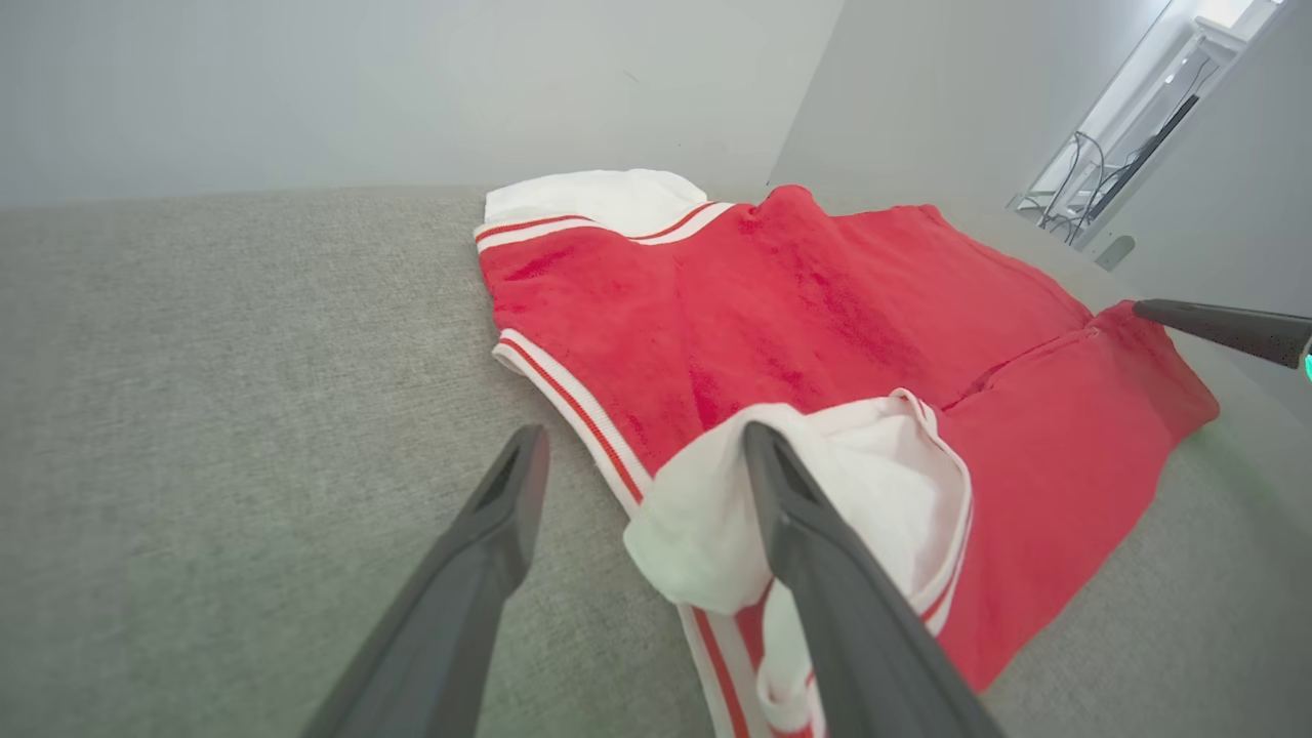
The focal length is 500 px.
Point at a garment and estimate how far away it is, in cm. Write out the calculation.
Position in the image: (726, 311)
Edge pixels: (485, 212), (1124, 533)
Span in pixels = √((1124 − 485)² + (533 − 212)²) = 715 px
Physical span ≈ 33.3 cm
Distance from the camera = focal length × physical span / span in pixels = 500 × 33.3 / 715 = 23.3 cm
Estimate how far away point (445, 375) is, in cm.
17.5
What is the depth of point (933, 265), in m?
0.339
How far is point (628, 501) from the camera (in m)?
0.153
